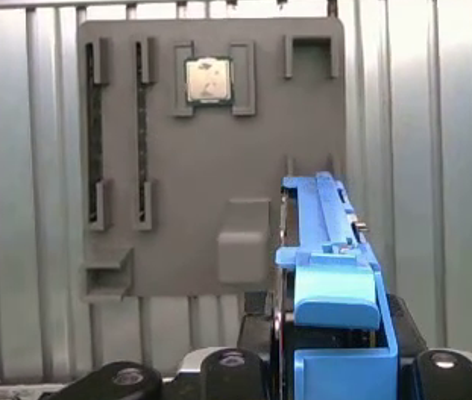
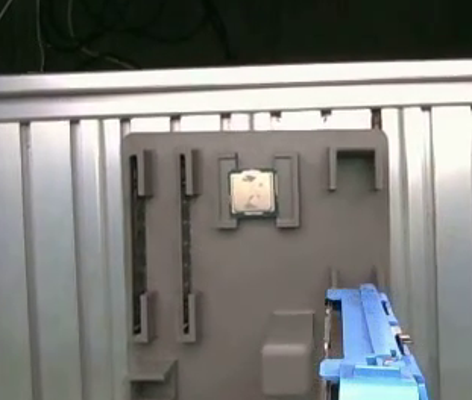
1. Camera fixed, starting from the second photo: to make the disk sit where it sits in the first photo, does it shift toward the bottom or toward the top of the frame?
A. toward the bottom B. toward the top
B.
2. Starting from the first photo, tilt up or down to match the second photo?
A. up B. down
A.
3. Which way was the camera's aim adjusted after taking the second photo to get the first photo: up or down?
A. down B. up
A.
